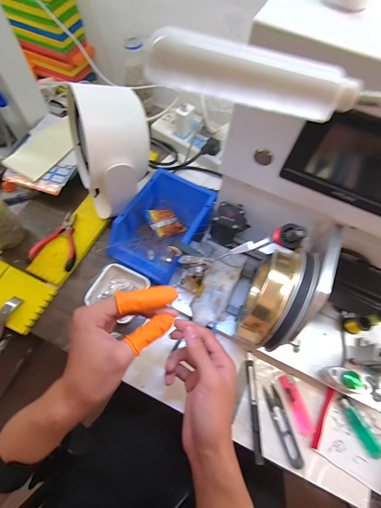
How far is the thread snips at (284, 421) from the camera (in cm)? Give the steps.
Opposite edges: (266, 386), (299, 469)
Physical size across the view ≈ 13.0 cm
Size in the image = √((299 - 266)² + (469 - 386)²) = 89 px
Focal length ≈ 250 px
Depth = focal length × physical size / size in the image = 250 × 13.0 / 89 = 36.5 cm
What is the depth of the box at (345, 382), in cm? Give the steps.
Opposite edges: (318, 373), (378, 388)
Physical size across the view ≈ 9.2 cm
Size in the image = √((378 - 318)² + (388 - 373)²) = 62 px
Depth = focal length × physical size / size in the image = 250 × 9.2 / 62 = 37.1 cm
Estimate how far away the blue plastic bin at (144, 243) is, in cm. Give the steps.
Opposite edges: (187, 180), (128, 268)
Physical size across the view ≈ 19.0 cm
Size in the image = √((187 - 128)² + (268 - 180)²) = 106 px
Depth = focal length × physical size / size in the image = 250 × 19.0 / 106 = 44.8 cm
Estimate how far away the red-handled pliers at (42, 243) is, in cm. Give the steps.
Opposite edges: (69, 213), (69, 272)
Physical size across the view ≈ 10.7 cm
Size in the image = 272 - 213 = 59 px
Depth = focal length × physical size / size in the image = 250 × 10.7 / 59 = 45.3 cm
